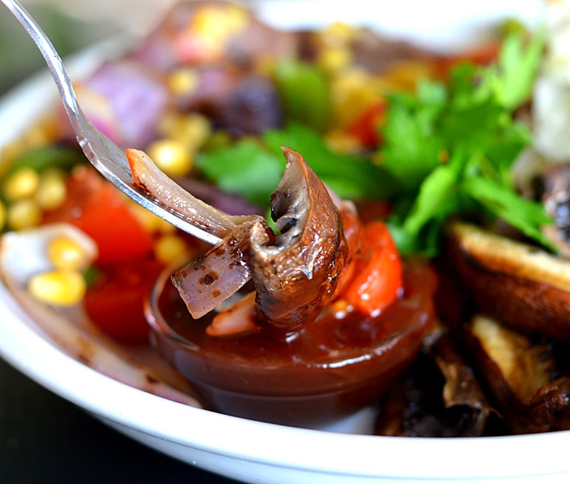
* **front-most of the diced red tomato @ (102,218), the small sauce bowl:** small sauce bowl
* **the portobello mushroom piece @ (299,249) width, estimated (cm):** 1.5
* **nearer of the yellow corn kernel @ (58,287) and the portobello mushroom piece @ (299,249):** portobello mushroom piece
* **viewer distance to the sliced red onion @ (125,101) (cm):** 23.6
